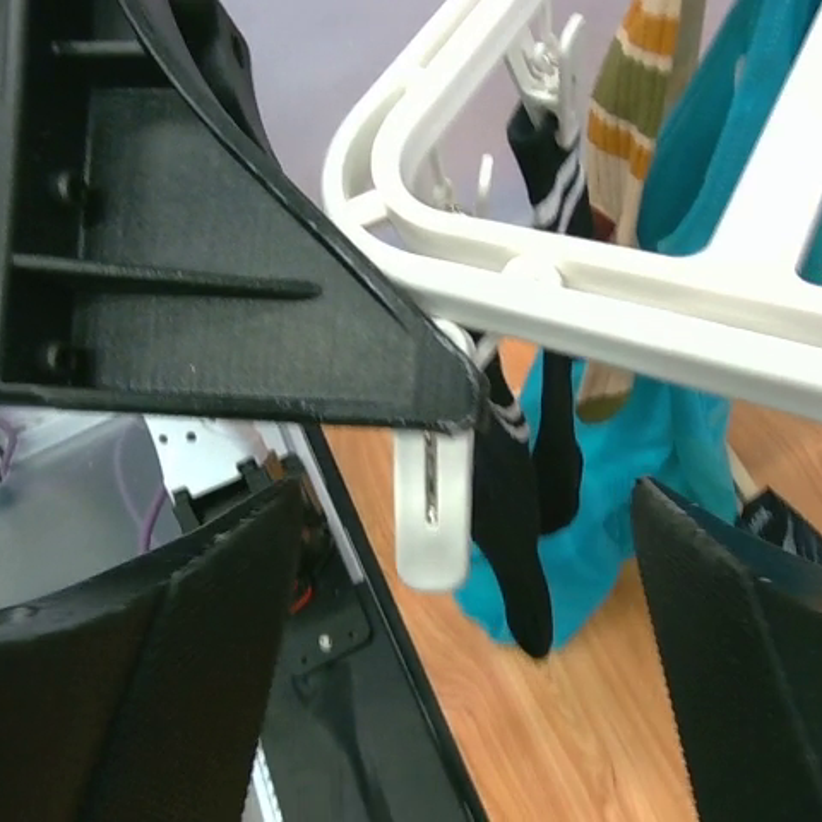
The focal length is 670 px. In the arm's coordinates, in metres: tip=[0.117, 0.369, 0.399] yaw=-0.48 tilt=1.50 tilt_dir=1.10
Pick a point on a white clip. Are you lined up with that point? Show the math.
White clip: pixel (432, 463)
Spot straight below the gripper: (467, 498)
Error right in the picture ~ -0.003 m
Error up in the picture ~ -0.006 m (as if seen from straight overhead; perspective puts the point's pixel above the landing spot)
Picture right, in the arm's axes = (cos(yaw), sin(yaw)) = (cos(-0.48), sin(-0.48)) = (0.887, -0.462)
Picture up, in the arm's axes = (-sin(yaw), cos(yaw)) = (0.462, 0.887)
Move = error right * picture right + error up * picture up = -0.003 * (0.887, -0.462) + (-0.006) * (0.462, 0.887) = (-0.005, -0.004) m
Goal = tip + move = (0.117, 0.369) + (-0.005, -0.004) = (0.112, 0.365) m
Distance to move = sqrt((-0.005)**2 + (-0.004)**2) = 0.006 m
Lined up (within 0.02 m)? 0.006 < 0.02, so yes
